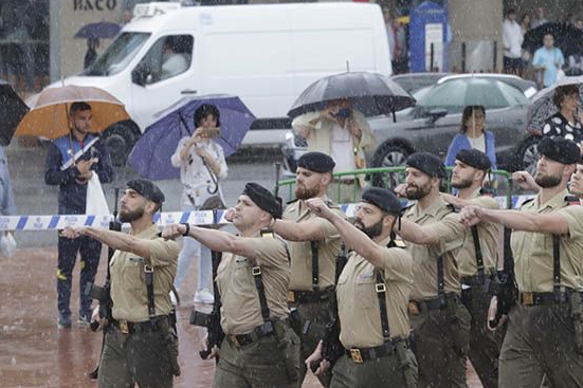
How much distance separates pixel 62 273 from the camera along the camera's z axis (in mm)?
16582

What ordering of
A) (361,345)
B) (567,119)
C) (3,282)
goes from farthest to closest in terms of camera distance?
(3,282) → (567,119) → (361,345)

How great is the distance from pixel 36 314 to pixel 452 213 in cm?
761

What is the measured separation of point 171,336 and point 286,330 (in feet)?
2.19

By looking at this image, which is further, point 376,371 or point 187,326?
point 187,326

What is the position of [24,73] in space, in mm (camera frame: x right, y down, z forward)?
(-5825, -2636, 45342)

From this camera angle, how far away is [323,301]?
10.7 meters

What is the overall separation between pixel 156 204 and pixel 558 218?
6.80ft

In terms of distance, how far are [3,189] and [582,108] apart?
15.0 ft

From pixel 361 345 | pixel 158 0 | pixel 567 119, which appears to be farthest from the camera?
pixel 158 0

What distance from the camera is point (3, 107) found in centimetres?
1563

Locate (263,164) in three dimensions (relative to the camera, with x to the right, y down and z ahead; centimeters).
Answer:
(-41, -44, 3066)

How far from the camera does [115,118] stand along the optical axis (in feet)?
54.2

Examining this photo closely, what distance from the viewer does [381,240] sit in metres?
9.60

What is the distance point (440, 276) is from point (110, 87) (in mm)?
19778

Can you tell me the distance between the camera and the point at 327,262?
1066 centimetres

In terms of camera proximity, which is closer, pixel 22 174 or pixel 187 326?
pixel 187 326

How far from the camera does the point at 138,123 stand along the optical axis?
30.3m

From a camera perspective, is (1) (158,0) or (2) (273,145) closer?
(2) (273,145)

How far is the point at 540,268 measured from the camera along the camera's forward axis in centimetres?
990

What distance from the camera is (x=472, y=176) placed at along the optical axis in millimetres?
10678

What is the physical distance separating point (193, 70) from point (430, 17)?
1311 centimetres

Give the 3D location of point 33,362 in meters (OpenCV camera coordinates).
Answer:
(-1.88, 1.23, 15.04)
